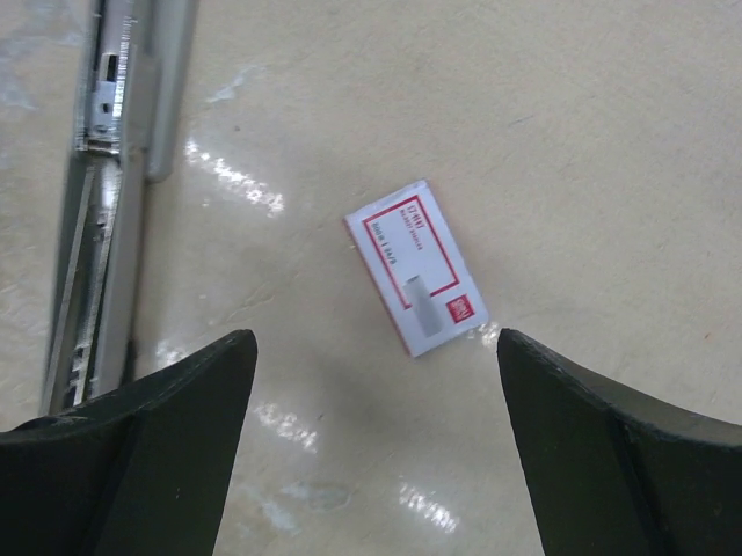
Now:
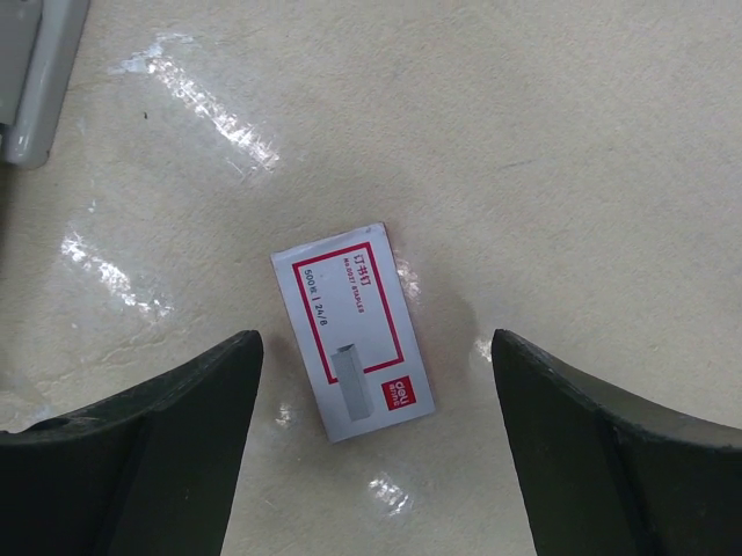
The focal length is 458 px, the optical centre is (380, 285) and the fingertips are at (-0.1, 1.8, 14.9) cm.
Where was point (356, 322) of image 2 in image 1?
[418, 258]
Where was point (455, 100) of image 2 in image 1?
[466, 79]
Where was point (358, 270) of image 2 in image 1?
[413, 217]
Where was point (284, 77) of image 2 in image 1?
[335, 83]
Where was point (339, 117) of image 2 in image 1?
[380, 106]
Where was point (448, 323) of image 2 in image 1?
[490, 251]
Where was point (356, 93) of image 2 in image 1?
[391, 86]
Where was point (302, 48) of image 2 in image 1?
[345, 60]
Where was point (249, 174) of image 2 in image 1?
[319, 159]
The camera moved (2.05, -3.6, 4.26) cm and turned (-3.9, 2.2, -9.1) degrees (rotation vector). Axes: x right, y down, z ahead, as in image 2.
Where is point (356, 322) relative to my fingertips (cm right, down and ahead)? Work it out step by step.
Same point in image 1: (418, 258)
Lens distortion: small
Without the rotation = (418, 258) rotated by (3.9, -2.2, 9.1) degrees = (407, 232)
Parallax in y = 232 − 322 = -90 px
Pixels from centre = 232 − 285 = -53 px
Depth = (focal length × move down − pixels from centre × move ahead) ÷ parallax = (458 × (-3.6) − (-53) × 4.26) ÷ (-90) = (-1648.8 − (-225.78)) ÷ (-90) = -1423.02 ÷ (-90) = 15.8 cm
Right of the camera = (x − centre x) × depth ÷ focal length = (356 − 380) × 15.8 ÷ 458 = -0.8 cm
Down from the camera = (y − centre y) × depth ÷ focal length = (322 − 285) × 15.8 ÷ 458 = 1.3 cm
From the fingertips = (right, down, depth) − fingertips = (-0.8, 1.3, 15.8) − (-0.1, 1.8, 14.9) = (-0.7, -0.5, 0.9) cm
Is that point where the fingertips would close? maybe
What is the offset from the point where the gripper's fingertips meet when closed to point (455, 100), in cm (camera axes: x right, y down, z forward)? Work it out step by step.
Same point in image 1: (466, 79)
Lens distortion: small
Without the rotation = (466, 79) rotated by (3.9, -2.2, 9.1) degrees = (485, 58)
Parallax in y = 58 − 100 = -42 px
Pixels from centre = 58 − 285 = -227 px
Depth = (focal length × move down − pixels from centre × move ahead) ÷ parallax = (458 × (-3.6) − (-227) × 4.26) ÷ (-42) = (-1648.8 − (-967.02)) ÷ (-42) = -681.78 ÷ (-42) = 16.2 cm
Right of the camera = (x − centre x) × depth ÷ focal length = (455 − 380) × 16.2 ÷ 458 = 2.7 cm
Down from the camera = (y − centre y) × depth ÷ focal length = (100 − 285) × 16.2 ÷ 458 = -6.5 cm
From the fingertips = (right, down, depth) − fingertips = (2.7, -6.5, 16.2) − (-0.1, 1.8, 14.9) = (2.8, -8.3, 1.3) cm
Is that point where the fingertips would close? no
